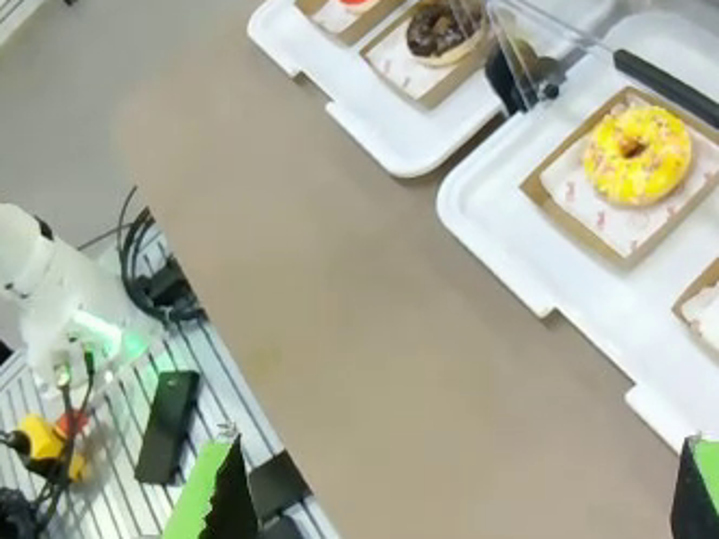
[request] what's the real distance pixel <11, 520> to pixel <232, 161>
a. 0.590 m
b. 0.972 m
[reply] a.
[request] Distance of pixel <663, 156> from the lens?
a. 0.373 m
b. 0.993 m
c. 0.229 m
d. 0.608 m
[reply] d.
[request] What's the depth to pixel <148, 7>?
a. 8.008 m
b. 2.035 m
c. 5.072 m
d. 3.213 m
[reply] d.
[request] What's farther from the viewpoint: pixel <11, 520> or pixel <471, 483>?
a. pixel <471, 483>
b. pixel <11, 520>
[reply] b.
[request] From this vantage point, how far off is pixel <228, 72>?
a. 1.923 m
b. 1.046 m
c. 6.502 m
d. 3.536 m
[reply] b.
